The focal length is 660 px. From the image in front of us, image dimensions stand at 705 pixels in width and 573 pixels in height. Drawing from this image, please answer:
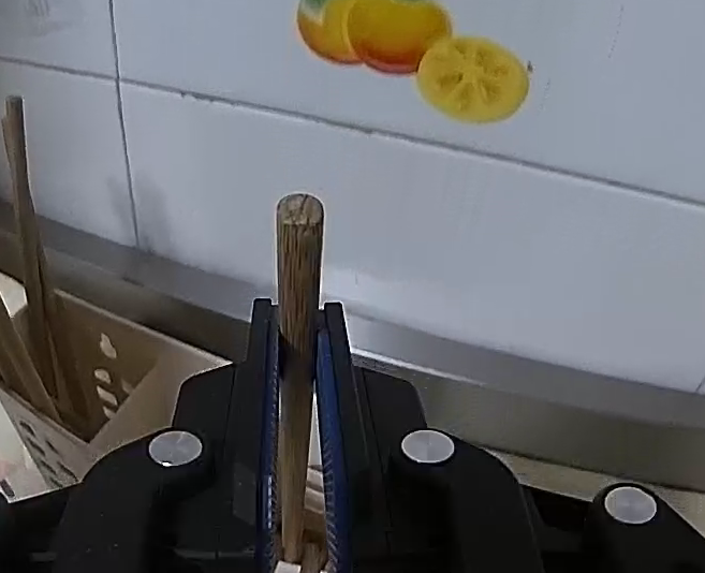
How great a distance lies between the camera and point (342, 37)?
0.850ft

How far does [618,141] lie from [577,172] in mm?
23

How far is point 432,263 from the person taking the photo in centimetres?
32.0

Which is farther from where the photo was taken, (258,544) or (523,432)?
(523,432)

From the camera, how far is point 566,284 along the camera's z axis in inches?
11.98

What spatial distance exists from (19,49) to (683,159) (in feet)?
1.114

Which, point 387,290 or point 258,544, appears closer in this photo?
point 258,544

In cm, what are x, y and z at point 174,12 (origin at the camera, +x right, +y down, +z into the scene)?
(-8.1, -12.3, 27.4)

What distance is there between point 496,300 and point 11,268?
0.968ft

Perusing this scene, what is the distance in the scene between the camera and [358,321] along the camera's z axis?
1.158ft

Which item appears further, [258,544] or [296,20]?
[296,20]

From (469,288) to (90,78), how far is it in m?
0.222

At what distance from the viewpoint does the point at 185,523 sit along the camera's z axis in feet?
0.245

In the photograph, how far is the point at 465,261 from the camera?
1.026ft

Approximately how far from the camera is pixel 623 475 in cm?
33.8

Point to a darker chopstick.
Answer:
[296,285]

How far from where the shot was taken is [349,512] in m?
0.080

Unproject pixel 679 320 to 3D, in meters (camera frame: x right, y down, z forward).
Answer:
(0.160, 0.023, 0.297)
